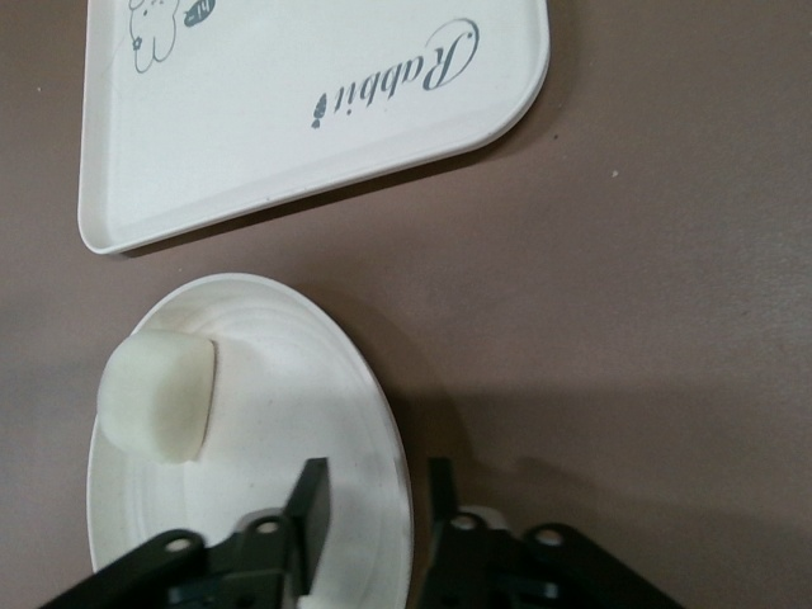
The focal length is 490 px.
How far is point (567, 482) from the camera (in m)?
0.17
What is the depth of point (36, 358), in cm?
35.1
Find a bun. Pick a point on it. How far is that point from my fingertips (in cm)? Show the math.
Where the fingertips would meet: pixel (376, 485), depth ≈ 16.4 cm
Bun: pixel (154, 392), depth ≈ 21.5 cm
Ahead = object depth - fingertip depth = 21.5 - 16.4 = 5.1 cm
Right of the fingertips ≈ -10.1 cm
Down from the fingertips ≈ -2.2 cm
Total distance = √(ahead² + right² + down²) = √(5.1² + (-10.1)² + (-2.2)²) = 11.5 cm
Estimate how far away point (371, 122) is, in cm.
21.9
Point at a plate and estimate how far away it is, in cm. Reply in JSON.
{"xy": [241, 430], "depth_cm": 22.3}
